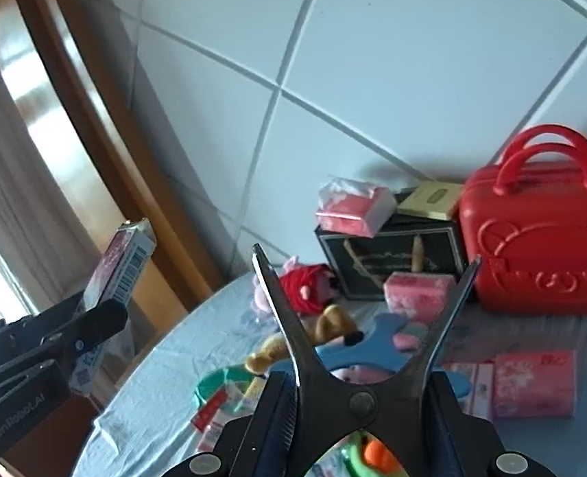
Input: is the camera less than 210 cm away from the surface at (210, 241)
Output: Yes.
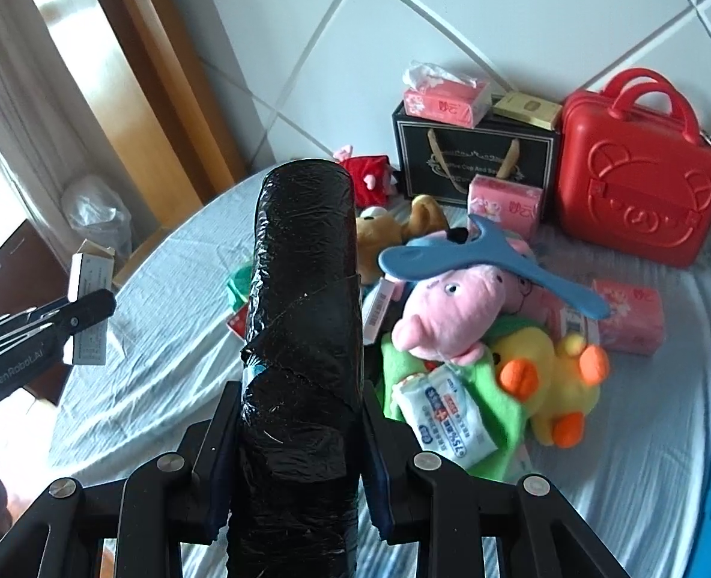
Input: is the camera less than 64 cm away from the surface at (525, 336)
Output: Yes.
